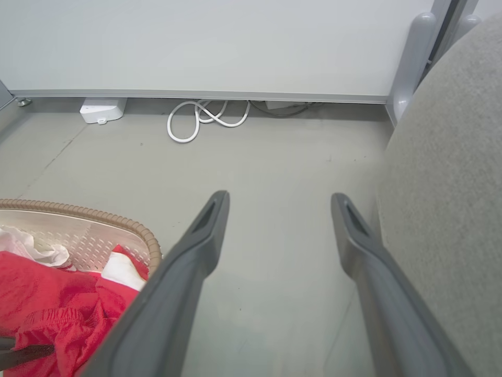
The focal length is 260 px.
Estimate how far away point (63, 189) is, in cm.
50.3
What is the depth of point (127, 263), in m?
0.294
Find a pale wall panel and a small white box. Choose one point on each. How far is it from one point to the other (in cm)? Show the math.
Pale wall panel: pixel (210, 42), depth ≈ 49.7 cm
Small white box: pixel (102, 110), depth ≈ 62.9 cm
Difference across the image ≈ 32.5 cm
Depth difference = 62.9 - 49.7 = 13.2 cm
Total distance = √(difference across the image² + depth difference²) = √(32.5² + 13.2²) = 35.1 cm
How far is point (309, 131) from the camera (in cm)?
61.2
